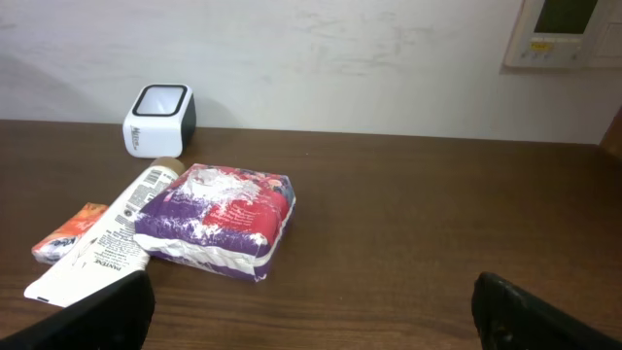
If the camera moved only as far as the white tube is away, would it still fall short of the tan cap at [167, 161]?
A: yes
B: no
A
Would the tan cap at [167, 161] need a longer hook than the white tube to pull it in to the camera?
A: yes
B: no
A
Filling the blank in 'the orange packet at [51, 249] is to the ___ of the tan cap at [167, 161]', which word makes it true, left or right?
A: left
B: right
A
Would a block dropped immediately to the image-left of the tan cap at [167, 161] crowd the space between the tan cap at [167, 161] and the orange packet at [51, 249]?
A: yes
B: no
A
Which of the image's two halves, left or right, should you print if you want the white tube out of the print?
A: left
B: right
B
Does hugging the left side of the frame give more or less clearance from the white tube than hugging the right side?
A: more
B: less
B
